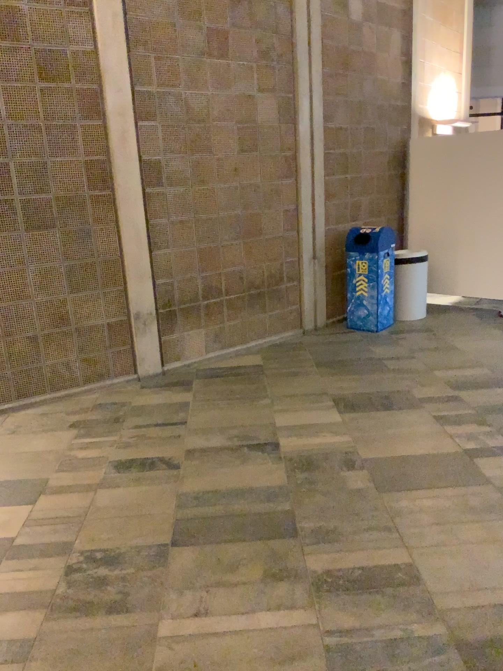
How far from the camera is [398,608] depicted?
82.9 inches

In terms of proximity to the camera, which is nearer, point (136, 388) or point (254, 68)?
point (136, 388)

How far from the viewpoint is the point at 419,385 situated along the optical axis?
13.9 ft

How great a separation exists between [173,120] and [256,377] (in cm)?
222

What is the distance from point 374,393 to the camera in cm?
415

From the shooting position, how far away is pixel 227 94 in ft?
15.8

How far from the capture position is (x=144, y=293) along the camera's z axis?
4.61 m

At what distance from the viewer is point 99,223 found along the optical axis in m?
4.34

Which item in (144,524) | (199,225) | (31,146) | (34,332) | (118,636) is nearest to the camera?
(118,636)

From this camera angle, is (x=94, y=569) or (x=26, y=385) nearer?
(x=94, y=569)

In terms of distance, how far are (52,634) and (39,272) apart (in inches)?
108

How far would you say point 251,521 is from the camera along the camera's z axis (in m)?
2.69

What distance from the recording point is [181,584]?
230cm

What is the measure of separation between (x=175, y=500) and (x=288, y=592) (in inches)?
35.2

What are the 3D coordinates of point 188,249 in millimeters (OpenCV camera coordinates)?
(-539, -691, 4852)

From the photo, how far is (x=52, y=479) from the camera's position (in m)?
3.20

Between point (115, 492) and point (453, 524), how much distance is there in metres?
1.73

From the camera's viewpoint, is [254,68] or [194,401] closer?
[194,401]

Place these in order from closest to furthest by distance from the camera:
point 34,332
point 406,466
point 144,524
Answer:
point 144,524
point 406,466
point 34,332

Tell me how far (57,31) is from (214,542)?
357cm

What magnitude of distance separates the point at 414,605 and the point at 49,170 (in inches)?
142

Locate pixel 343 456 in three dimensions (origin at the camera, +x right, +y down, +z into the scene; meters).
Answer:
(0.54, 0.75, 3.25)

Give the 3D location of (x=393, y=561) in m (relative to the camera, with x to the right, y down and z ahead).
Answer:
(0.60, 0.99, 2.35)
